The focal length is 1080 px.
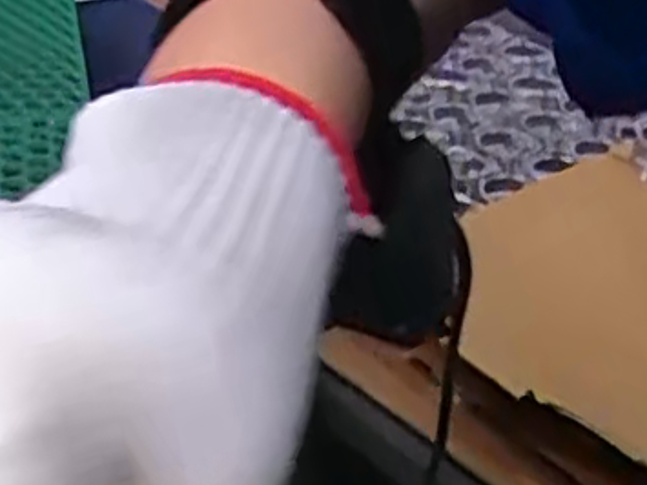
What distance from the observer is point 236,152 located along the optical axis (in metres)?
0.203

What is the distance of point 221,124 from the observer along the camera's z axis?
208 millimetres

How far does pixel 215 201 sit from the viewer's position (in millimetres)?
191

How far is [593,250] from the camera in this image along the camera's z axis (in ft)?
2.251

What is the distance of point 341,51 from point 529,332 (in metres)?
0.470

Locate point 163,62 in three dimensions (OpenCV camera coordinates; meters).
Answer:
(-0.038, -0.042, 0.253)

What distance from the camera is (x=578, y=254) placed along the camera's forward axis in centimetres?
68.3

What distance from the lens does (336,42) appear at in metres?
0.248

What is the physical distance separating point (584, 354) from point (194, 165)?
550 mm

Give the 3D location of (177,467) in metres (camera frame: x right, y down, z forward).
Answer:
(-0.022, 0.034, 0.161)

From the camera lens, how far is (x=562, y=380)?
0.709 meters

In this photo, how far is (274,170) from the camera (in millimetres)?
205

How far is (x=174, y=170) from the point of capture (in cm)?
19.5

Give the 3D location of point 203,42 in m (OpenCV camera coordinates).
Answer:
(-0.028, -0.046, 0.248)
